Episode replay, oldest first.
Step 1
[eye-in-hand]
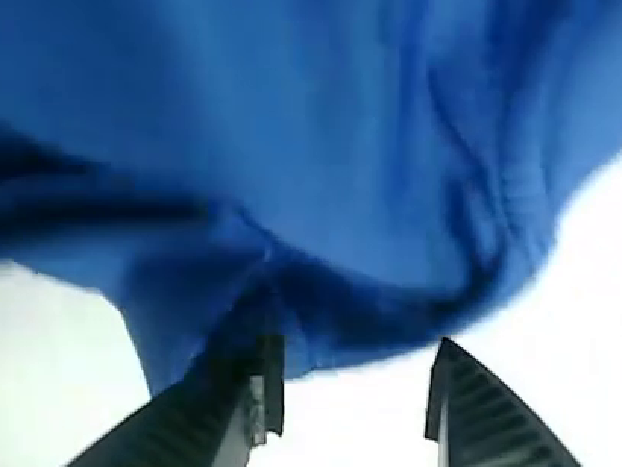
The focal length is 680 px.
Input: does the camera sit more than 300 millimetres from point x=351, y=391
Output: No
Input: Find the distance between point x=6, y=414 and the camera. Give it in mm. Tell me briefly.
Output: Looks like 177 millimetres.
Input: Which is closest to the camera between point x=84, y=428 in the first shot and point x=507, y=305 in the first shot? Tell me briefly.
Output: It's point x=507, y=305 in the first shot.
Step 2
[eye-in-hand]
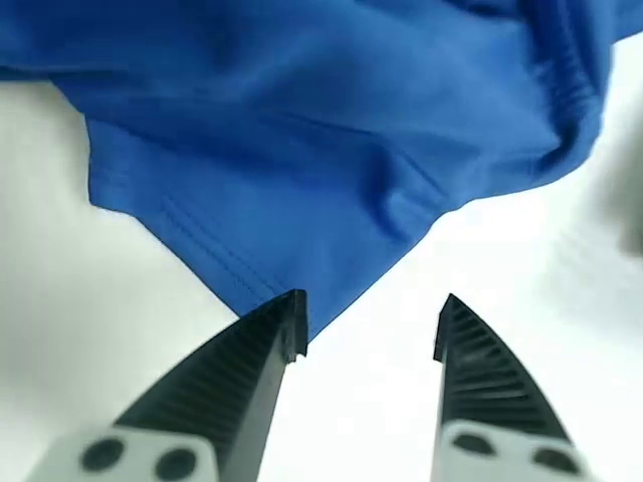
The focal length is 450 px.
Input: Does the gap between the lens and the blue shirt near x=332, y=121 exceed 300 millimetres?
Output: No
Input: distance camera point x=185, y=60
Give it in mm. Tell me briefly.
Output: The depth is 154 millimetres.
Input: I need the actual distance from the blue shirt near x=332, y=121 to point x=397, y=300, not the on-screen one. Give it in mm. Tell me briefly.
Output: It's about 76 millimetres.
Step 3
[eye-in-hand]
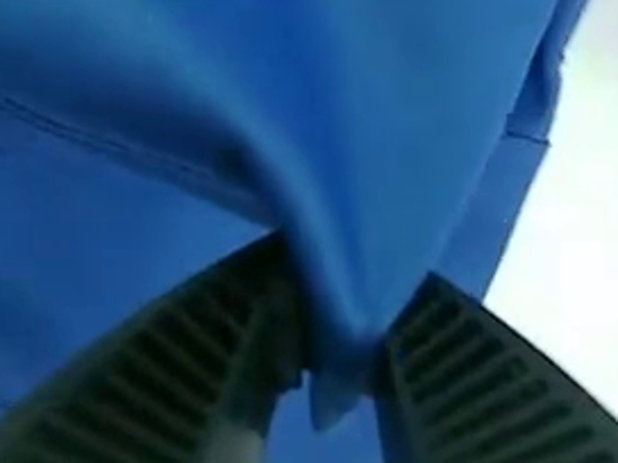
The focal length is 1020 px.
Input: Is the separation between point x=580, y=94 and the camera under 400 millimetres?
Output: Yes
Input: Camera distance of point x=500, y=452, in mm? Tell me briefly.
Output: Looks like 93 millimetres.
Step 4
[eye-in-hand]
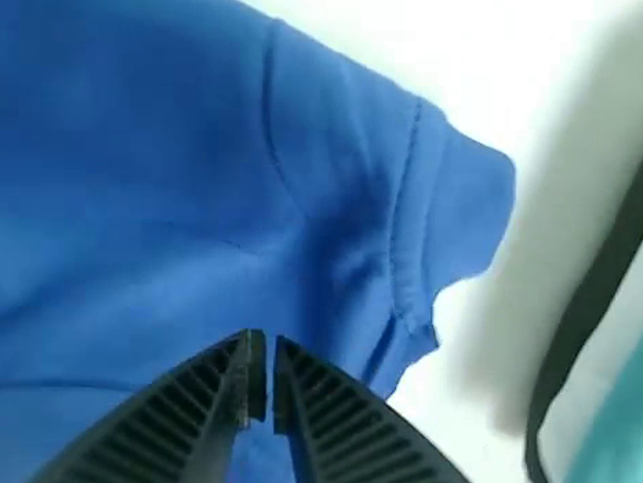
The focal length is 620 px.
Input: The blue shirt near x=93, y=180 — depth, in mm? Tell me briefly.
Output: 162 millimetres from the camera.
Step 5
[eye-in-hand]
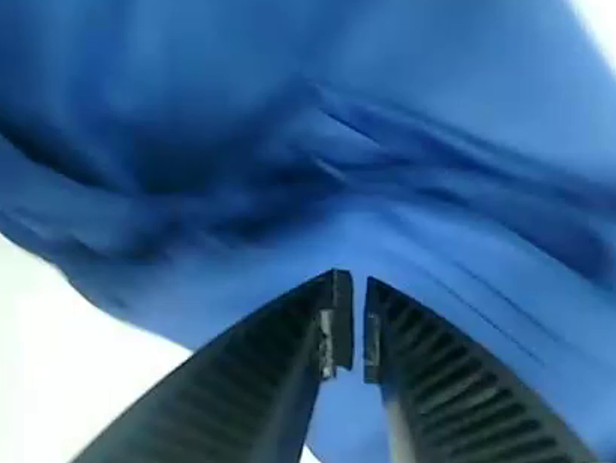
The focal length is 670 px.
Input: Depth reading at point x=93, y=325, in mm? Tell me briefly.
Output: About 183 millimetres.
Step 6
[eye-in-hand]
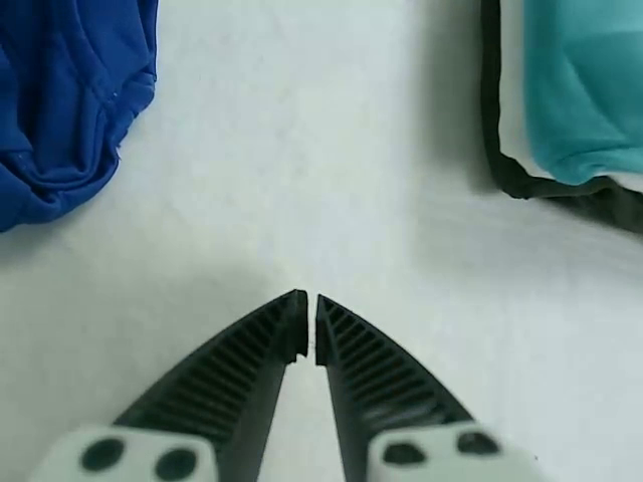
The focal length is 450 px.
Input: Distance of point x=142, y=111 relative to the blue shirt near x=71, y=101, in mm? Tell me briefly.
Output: It's about 26 millimetres.
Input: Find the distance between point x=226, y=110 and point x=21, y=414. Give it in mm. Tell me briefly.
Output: Estimated: 117 millimetres.
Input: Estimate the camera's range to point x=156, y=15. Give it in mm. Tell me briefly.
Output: Its depth is about 167 millimetres.
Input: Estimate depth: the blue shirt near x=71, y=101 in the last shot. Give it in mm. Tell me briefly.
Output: Estimated at 140 millimetres.
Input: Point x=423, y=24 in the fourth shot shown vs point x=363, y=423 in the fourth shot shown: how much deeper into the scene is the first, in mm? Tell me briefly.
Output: By about 60 millimetres.
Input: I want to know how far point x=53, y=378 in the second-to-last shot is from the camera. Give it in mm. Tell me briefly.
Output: It's about 193 millimetres away.
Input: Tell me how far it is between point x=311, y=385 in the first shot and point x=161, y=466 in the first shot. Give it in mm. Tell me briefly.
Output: Roughly 76 millimetres in a straight line.
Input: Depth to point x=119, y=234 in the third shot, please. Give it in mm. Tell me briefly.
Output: Approximately 180 millimetres.
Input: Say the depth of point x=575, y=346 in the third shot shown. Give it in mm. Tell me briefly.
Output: Maybe 195 millimetres.
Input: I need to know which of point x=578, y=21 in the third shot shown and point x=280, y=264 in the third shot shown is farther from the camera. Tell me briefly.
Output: That would be point x=578, y=21 in the third shot shown.
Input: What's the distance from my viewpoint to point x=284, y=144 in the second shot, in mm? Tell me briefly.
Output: Estimated at 169 millimetres.
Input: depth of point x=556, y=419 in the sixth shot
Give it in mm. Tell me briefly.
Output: I'd say 153 millimetres.
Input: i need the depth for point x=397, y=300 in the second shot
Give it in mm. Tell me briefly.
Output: Point x=397, y=300 in the second shot sits about 187 millimetres away.
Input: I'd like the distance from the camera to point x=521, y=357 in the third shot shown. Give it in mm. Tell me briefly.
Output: It's roughly 106 millimetres from the lens.
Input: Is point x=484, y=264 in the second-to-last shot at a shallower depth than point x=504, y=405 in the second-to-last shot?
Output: No
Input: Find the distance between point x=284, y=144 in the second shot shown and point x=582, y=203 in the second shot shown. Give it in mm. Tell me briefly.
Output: Estimated: 119 millimetres.
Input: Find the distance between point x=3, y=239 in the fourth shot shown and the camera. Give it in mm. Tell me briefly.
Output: Point x=3, y=239 in the fourth shot shown sits about 161 millimetres away.
